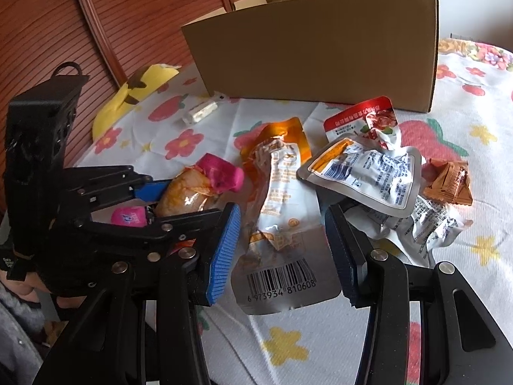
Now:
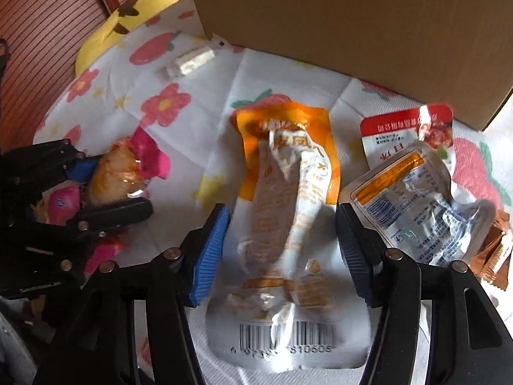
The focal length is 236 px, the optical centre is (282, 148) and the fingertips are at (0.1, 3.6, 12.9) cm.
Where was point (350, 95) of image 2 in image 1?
[317, 113]
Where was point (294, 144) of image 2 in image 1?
[269, 150]
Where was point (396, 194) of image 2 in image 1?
[343, 158]
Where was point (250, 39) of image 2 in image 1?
[242, 90]
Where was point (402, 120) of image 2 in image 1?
[351, 114]
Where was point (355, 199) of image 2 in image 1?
[312, 170]
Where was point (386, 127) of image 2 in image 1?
[341, 122]
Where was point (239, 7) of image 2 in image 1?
[231, 67]
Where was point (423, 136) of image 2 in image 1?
[371, 123]
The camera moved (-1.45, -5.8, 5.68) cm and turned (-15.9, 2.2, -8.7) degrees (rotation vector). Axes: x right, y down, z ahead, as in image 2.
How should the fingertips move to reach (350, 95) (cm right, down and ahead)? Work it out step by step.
In image 1: (317, 113)
Lens distortion: small
Without the rotation = (317, 113) rotated by (15.9, -2.2, 8.7) degrees = (321, 48)
Parallax in y = 48 - 95 = -47 px
Pixels from centre = 48 - 148 = -100 px
Depth = (focal length * move down - pixels from centre * move ahead) / parallax = (236 * (-5.8) - (-100) * 5.68) / (-47) = (-1368.8 - (-568)) / (-47) = -800.8 / (-47) = 17.0 cm
Right of the camera ≈ 5.2 cm
Down from the camera ≈ -4.0 cm
Offset = (right, down, depth) - fingertips = (5.2, -4.0, 17.0) - (0.1, 3.6, 12.9) = (5.1, -7.6, 4.1) cm
If I closed now, would that point be between the fingertips? no
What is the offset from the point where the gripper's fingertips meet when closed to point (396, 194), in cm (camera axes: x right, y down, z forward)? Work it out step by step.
In image 1: (343, 158)
Lens distortion: large, but it mostly cancels out here
Without the rotation = (343, 158) rotated by (15.9, -2.2, 8.7) degrees = (337, 101)
Parallax in y = 101 - 194 = -93 px
Pixels from centre = 101 - 148 = -47 px
Depth = (focal length * move down - pixels from centre * move ahead) / parallax = (236 * (-5.8) - (-47) * 5.68) / (-93) = (-1368.8 - (-266.96)) / (-93) = -1101.84 / (-93) = 11.8 cm
Right of the camera ≈ 6.4 cm
Down from the camera ≈ 2.5 cm
Offset = (right, down, depth) - fingertips = (6.4, 2.5, 11.8) - (0.1, 3.6, 12.9) = (6.3, -1.1, -1.1) cm
If I closed now, would that point be between the fingertips? no
